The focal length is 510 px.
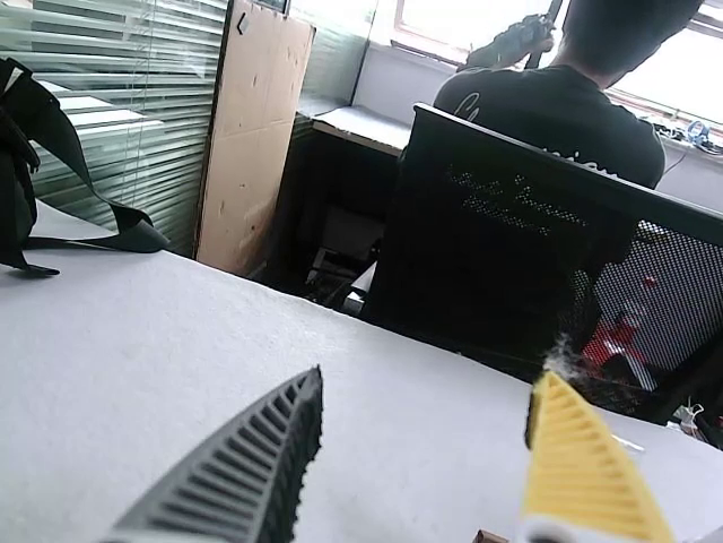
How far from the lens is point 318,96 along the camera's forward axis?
5.348 ft

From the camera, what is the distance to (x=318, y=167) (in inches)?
71.48

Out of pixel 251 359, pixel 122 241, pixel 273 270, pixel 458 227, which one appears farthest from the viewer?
pixel 273 270

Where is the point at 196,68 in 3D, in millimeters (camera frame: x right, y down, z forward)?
(-300, -366, 919)

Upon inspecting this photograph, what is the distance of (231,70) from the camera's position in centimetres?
98.4

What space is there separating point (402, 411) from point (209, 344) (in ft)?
0.55

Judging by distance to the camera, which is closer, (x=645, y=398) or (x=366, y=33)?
(x=645, y=398)

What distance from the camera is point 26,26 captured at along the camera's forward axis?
57.5cm

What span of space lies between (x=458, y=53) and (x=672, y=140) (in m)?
0.88

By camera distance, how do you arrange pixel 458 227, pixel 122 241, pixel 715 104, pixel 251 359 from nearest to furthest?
pixel 251 359, pixel 122 241, pixel 458 227, pixel 715 104

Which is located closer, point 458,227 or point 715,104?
point 458,227

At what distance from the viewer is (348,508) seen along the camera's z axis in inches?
12.52

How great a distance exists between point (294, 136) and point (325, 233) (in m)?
0.55

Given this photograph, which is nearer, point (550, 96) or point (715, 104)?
point (550, 96)

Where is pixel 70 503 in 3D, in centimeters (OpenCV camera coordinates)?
(-15.5, 12.3, 27.0)

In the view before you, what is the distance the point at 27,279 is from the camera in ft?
1.40

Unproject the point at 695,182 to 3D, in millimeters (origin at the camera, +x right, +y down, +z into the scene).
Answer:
(1263, -340, 1938)

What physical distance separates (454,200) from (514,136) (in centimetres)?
34.3

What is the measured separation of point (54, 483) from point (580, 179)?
0.52 m

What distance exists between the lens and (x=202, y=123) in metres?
1.00

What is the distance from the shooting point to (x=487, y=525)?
337 mm

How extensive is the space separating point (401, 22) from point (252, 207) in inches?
53.47

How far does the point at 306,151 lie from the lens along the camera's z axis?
1687 millimetres
